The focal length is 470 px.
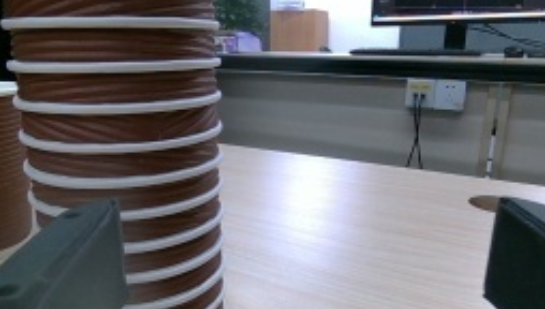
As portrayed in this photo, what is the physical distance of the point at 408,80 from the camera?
4.686ft

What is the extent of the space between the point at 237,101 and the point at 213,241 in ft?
5.199

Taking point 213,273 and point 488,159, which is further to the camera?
point 488,159

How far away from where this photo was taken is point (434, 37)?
2.086m

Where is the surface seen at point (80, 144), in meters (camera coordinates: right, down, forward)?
(-0.071, -0.003, 0.172)

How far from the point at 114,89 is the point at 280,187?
30.1 centimetres

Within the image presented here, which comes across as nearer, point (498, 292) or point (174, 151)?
point (498, 292)

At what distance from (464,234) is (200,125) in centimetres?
23.7

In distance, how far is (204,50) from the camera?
7.62 inches

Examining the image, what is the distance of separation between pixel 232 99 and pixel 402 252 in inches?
59.50

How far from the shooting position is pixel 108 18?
0.164m

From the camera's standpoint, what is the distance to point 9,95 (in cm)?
28.8

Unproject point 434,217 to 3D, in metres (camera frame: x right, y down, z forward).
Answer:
(0.132, 0.052, 0.379)

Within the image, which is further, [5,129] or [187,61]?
[5,129]

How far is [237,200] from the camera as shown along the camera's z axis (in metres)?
0.421

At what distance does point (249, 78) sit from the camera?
1.726 metres

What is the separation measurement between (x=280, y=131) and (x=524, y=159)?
794 millimetres

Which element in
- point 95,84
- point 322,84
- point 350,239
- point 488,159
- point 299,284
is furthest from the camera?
point 322,84

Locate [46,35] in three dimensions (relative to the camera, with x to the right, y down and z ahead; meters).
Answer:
(-0.080, -0.042, 0.167)

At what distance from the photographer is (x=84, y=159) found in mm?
174

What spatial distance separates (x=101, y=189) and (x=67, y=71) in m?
0.044

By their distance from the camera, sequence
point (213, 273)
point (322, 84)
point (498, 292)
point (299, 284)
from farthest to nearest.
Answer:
point (322, 84) → point (299, 284) → point (213, 273) → point (498, 292)

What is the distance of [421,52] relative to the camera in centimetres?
154.9
